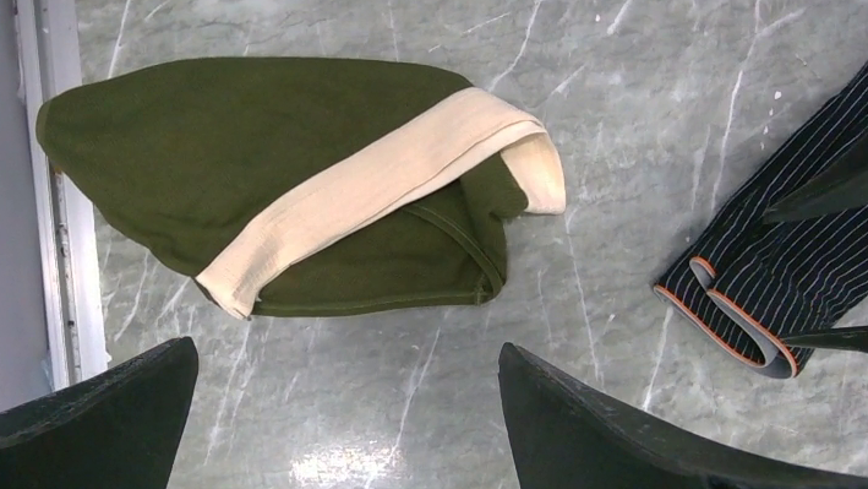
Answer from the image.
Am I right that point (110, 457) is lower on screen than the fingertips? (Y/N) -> Y.
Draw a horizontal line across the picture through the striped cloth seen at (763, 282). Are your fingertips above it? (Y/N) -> N.
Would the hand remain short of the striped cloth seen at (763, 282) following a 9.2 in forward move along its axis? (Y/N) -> N.
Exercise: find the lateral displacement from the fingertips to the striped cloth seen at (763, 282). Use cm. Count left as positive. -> -21.0
